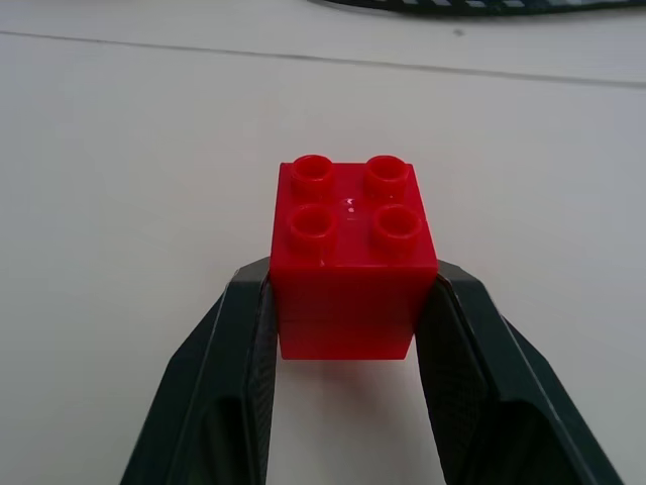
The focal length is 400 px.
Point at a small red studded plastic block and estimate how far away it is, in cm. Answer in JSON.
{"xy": [351, 255], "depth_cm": 7.6}
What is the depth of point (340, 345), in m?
0.093
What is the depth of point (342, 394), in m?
0.100
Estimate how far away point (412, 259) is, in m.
0.075
